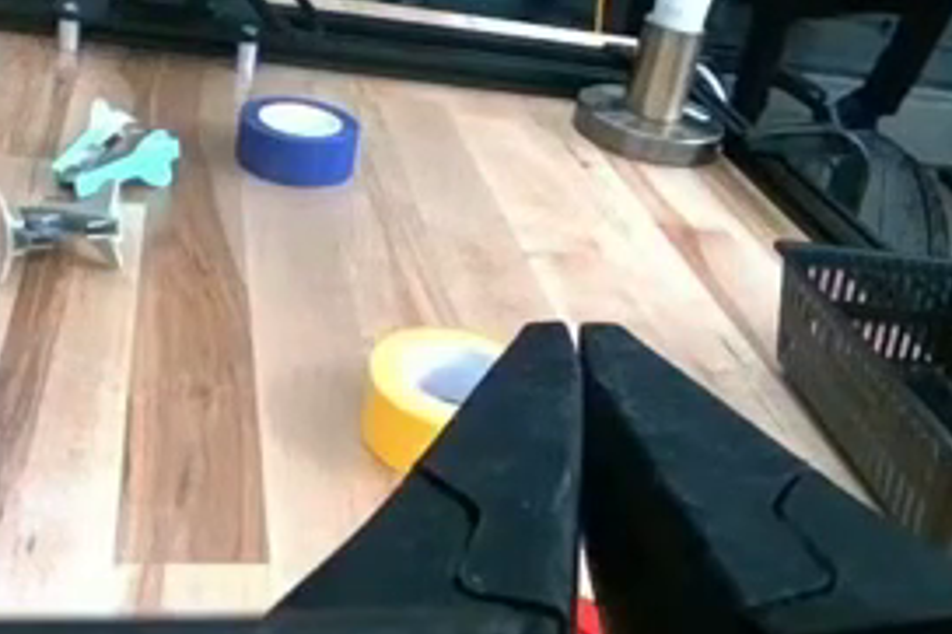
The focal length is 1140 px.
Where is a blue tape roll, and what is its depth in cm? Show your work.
Position in the image: (299, 134)
Endpoints: (239, 143), (358, 143)
Size in pixels = 358 - 239 = 119 px
Physical size ≈ 6.0 cm
Depth = focal length · physical size / size in pixels = 1140 · 6.0 / 119 = 57.5 cm
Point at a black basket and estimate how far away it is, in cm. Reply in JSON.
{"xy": [943, 345], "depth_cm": 51.0}
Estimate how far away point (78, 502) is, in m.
0.335
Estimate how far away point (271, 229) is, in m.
0.525
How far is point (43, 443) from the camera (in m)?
0.357
